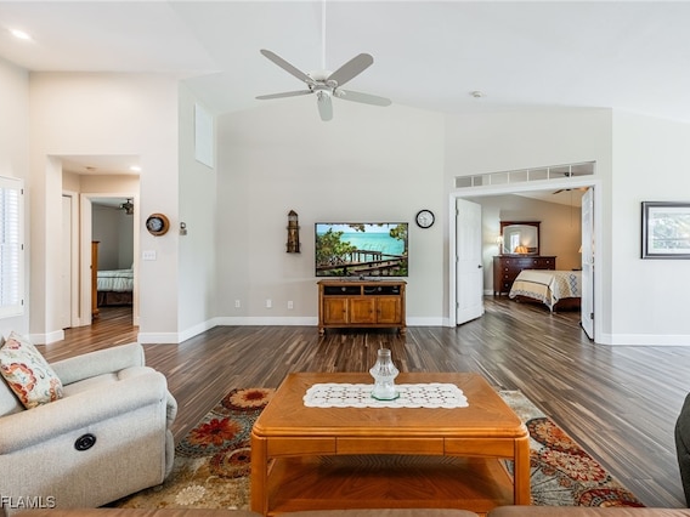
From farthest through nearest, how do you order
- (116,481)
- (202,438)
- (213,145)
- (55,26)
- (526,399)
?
(213,145) > (55,26) > (526,399) > (202,438) > (116,481)

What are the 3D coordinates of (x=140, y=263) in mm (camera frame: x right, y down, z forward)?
(-2610, 70, 4753)

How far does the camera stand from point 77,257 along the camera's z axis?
5.85m

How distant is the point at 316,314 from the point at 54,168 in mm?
4011

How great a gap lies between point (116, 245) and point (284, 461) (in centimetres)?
1091

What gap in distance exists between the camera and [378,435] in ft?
4.81

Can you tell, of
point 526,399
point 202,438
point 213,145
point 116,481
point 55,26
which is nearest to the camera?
point 116,481

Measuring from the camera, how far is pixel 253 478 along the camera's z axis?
1.46 meters

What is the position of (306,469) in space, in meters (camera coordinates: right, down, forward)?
(-0.18, 1.00, 1.72)

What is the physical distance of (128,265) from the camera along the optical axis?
10.9 m

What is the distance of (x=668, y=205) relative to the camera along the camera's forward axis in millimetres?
4343

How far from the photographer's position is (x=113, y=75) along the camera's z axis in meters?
4.67

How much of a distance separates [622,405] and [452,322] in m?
2.97

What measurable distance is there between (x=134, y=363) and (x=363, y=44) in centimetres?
382

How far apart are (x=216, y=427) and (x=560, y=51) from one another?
4.46 metres

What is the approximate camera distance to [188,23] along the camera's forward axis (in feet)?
12.2

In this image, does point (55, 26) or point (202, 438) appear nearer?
point (202, 438)

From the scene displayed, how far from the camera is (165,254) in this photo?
476 cm

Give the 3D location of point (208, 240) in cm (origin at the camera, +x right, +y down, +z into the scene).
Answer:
(-209, -27, 566)

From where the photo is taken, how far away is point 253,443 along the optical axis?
4.83 feet

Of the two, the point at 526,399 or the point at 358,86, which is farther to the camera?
the point at 358,86

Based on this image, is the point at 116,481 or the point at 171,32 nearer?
the point at 116,481

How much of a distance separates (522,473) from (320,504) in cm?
83
